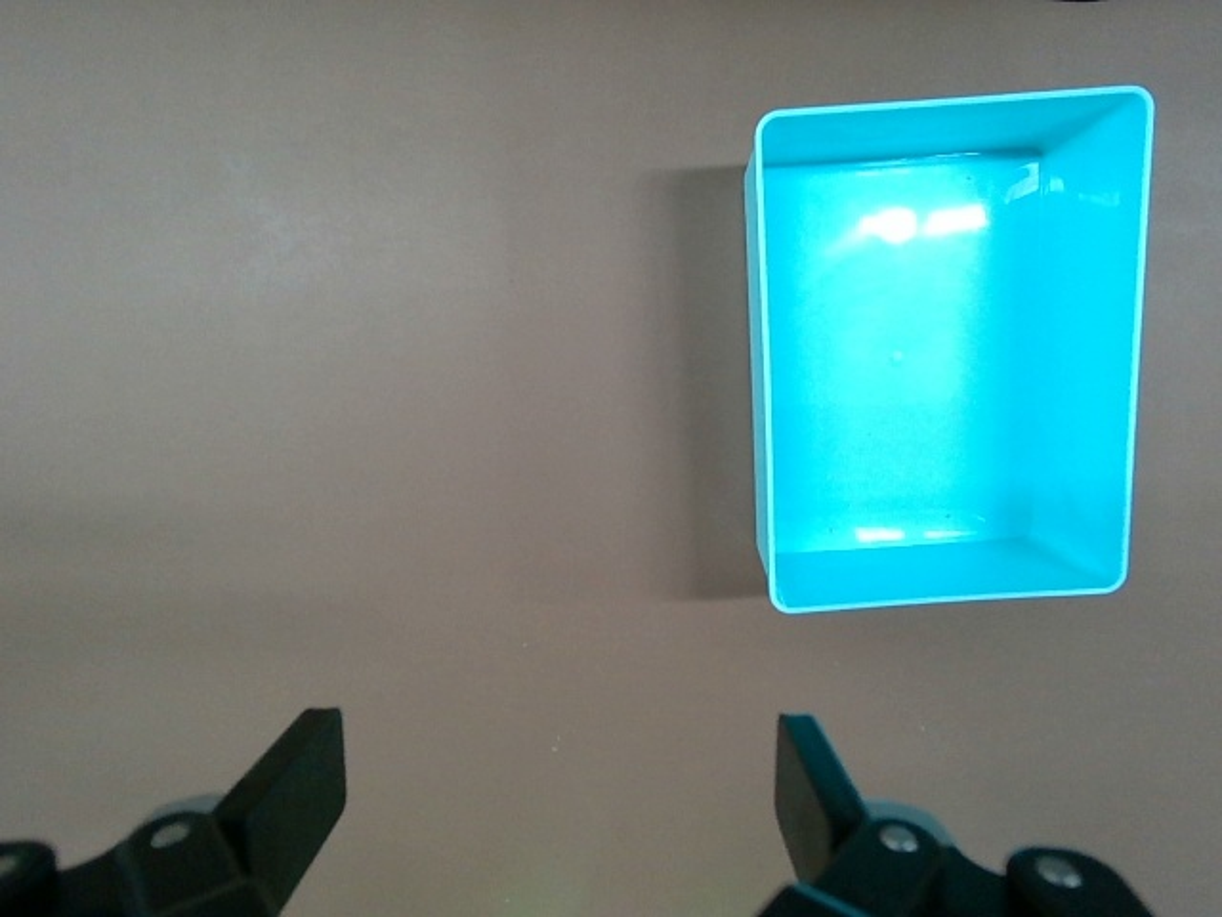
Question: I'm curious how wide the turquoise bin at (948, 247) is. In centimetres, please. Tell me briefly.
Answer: Side to side, the width of the turquoise bin at (948, 247) is about 24.8cm.

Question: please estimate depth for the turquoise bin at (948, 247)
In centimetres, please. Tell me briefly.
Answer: The camera sees the turquoise bin at (948, 247) at a depth of 55.9cm.

